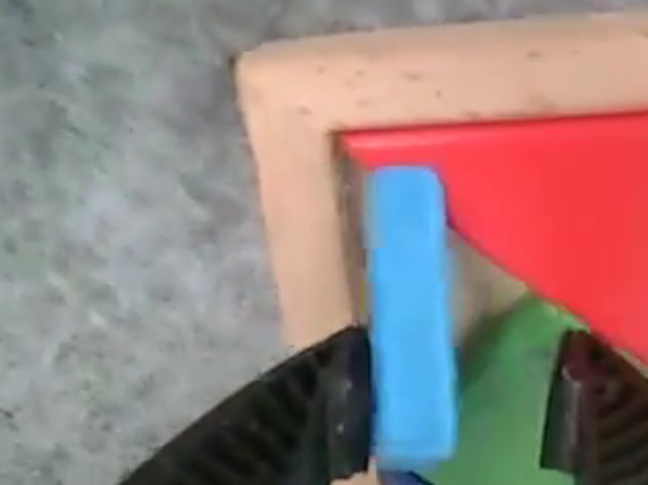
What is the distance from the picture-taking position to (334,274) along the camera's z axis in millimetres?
133

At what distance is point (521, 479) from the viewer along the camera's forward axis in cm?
14.6

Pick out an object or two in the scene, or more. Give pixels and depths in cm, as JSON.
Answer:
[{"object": "tray", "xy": [293, 177], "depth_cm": 12.6}]

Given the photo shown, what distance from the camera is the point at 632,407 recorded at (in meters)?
0.107

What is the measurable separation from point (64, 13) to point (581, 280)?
0.255ft

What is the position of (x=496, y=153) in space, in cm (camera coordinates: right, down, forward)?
(2.2, -1.2, 12.0)

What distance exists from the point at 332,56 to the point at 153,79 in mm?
26

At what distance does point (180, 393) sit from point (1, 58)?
5.8 cm

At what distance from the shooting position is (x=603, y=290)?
128mm

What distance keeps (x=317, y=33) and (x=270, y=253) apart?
0.111ft

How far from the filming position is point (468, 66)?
0.115m

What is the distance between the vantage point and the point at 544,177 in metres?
0.121

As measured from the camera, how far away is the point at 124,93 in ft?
0.423

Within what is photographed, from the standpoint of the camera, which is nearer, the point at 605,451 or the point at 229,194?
the point at 605,451

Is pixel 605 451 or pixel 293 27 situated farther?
pixel 293 27

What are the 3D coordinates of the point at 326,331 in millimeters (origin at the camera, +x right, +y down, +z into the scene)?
(0, 13, 138)

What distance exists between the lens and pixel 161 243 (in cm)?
14.0

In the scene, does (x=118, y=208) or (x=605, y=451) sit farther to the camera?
(x=118, y=208)
